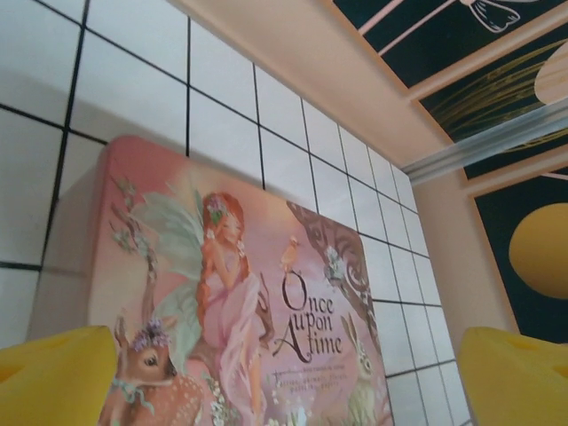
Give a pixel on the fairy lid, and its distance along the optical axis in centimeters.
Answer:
(239, 293), 20.3 centimeters

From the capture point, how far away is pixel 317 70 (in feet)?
1.758

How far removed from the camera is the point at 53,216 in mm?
220

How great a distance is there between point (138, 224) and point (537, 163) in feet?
2.609

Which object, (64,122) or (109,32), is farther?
(109,32)

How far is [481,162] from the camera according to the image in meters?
0.771

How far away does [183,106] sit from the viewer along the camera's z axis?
0.338 metres

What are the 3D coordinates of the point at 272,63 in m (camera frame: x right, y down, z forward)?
(-0.015, -0.217, 0.501)

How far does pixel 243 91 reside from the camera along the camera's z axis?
0.422m

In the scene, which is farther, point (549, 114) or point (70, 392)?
point (549, 114)

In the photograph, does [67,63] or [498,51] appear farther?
[498,51]

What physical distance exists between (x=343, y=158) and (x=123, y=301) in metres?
0.472

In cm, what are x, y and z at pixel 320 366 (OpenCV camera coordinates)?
(2.6, 10.3, 23.6)

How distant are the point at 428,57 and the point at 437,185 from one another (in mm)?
363

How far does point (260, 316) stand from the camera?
0.210m

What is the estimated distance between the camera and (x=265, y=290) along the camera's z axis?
221 mm

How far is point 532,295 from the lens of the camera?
65.5cm

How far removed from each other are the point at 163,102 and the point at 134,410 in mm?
261
